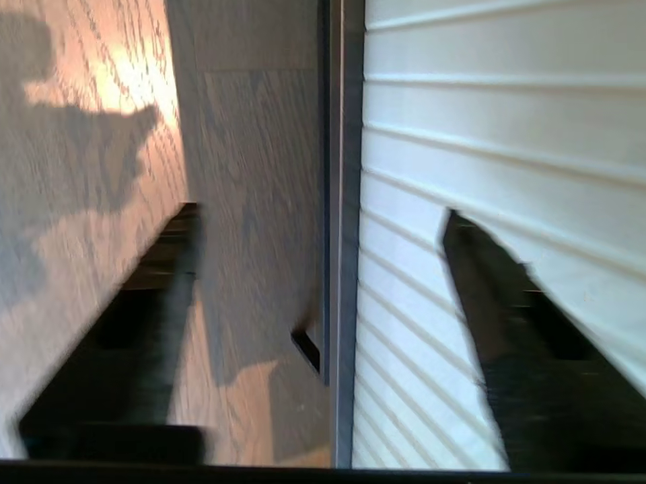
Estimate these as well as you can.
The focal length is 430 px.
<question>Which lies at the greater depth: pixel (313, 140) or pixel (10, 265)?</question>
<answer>pixel (313, 140)</answer>
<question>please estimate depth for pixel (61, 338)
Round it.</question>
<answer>about 18 in</answer>
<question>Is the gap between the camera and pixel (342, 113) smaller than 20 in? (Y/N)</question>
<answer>Y</answer>
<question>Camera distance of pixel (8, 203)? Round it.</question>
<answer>about 15 in</answer>
